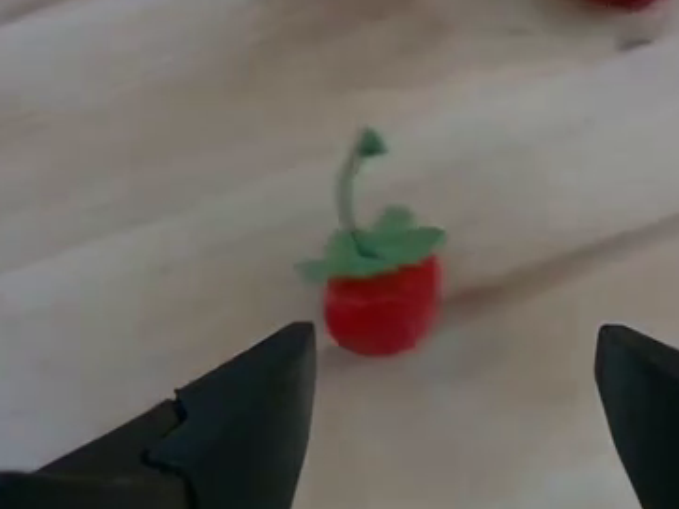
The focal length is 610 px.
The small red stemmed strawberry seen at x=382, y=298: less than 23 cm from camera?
yes
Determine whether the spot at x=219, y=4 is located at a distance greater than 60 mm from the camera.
yes
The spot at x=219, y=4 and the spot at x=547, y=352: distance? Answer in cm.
I'd say 10.4 cm.
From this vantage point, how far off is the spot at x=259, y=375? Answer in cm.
The depth is 8.4 cm.
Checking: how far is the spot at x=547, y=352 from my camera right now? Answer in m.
It's roughly 0.138 m from the lens.
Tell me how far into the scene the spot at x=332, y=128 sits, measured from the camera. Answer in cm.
Close to 12.9 cm.
